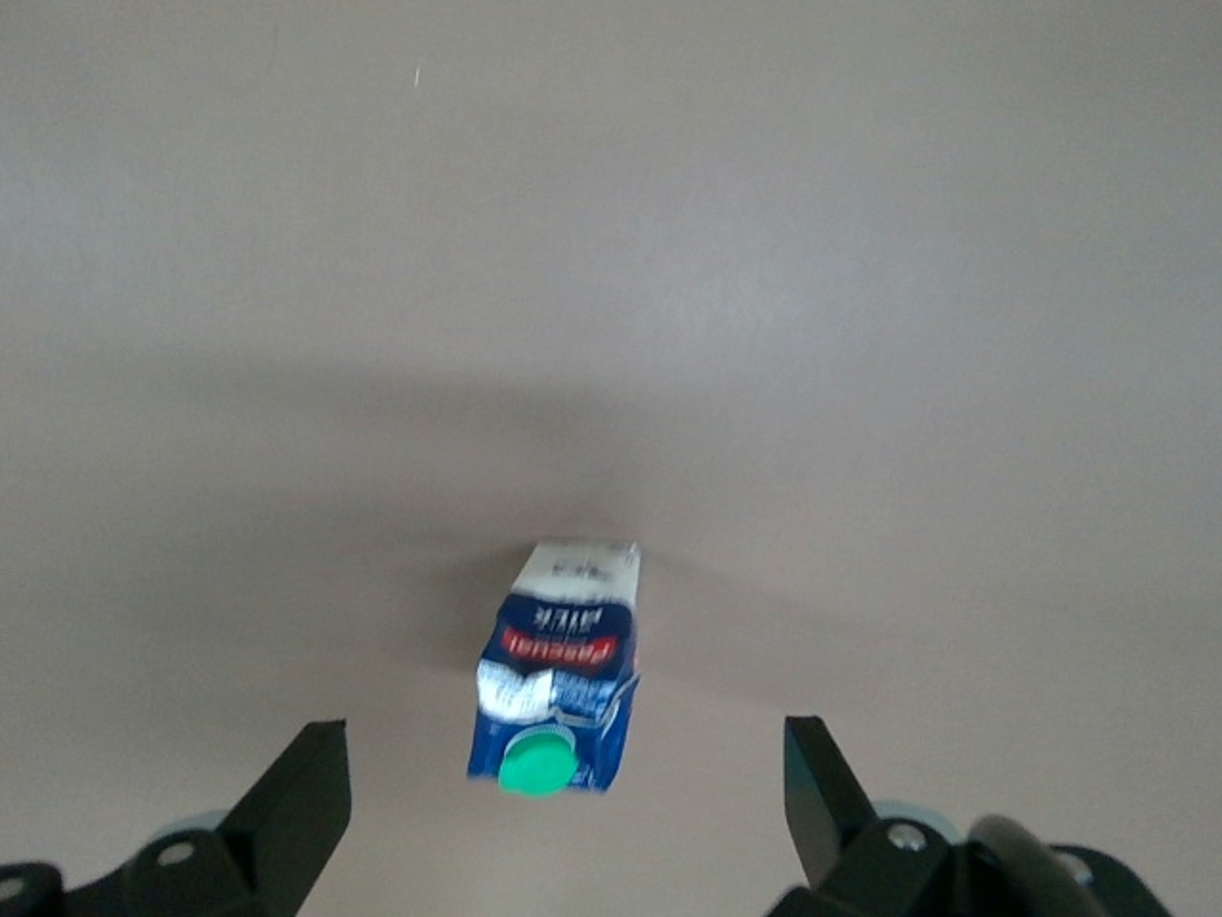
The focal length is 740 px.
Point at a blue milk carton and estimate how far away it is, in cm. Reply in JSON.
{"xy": [558, 677], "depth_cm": 33.1}
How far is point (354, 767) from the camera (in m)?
0.555
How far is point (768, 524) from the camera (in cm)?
52.0
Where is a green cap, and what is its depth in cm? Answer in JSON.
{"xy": [541, 763], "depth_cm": 33.1}
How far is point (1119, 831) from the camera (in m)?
0.558
